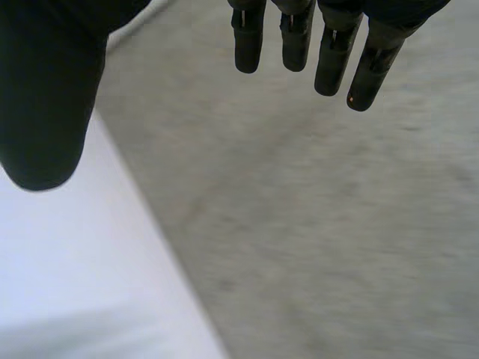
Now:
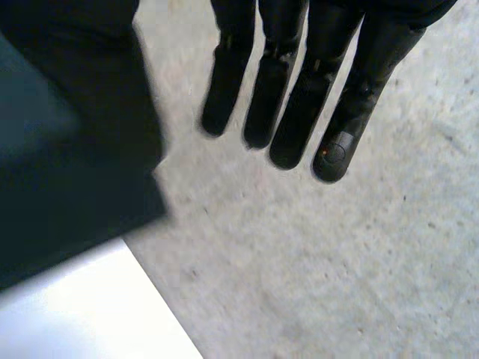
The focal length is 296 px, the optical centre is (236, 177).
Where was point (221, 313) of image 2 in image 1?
[249, 321]
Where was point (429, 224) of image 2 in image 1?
[443, 252]
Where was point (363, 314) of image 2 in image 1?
[381, 333]
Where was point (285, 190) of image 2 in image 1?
[313, 214]
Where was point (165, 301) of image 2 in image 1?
[198, 306]
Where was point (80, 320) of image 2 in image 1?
[137, 298]
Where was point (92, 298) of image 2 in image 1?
[145, 285]
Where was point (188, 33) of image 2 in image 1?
[238, 81]
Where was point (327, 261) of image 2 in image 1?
[348, 280]
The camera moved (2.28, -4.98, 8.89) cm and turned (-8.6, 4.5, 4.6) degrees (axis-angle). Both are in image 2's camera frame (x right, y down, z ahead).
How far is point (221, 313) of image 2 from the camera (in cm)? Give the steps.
Match in image 1: (249, 321)
Lens distortion: small
With the camera's turn undone = (249, 321) rotated by (8.6, -4.5, -4.6) degrees = (235, 269)
Parallax in y = 269 - 313 = -44 px
Pixels from centre = 269 - 177 = 92 px
Depth = (focal length * move down - pixels from centre * move ahead) / parallax = (296 * (-4.98) - 92 * 8.89) / (-44) = (-1474.08 - 817.88) / (-44) = -2291.96 / (-44) = 52.1 cm
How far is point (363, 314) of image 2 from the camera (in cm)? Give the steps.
Match in image 1: (381, 333)
Lens distortion: small
With the camera's turn undone = (381, 333) rotated by (8.6, -4.5, -4.6) degrees = (355, 266)
Parallax in y = 266 - 314 = -48 px
Pixels from centre = 266 - 177 = 89 px
Depth = (focal length * move down - pixels from centre * move ahead) / parallax = (296 * (-4.98) - 89 * 8.89) / (-48) = (-1474.08 - 791.21) / (-48) = -2265.29 / (-48) = 47.2 cm
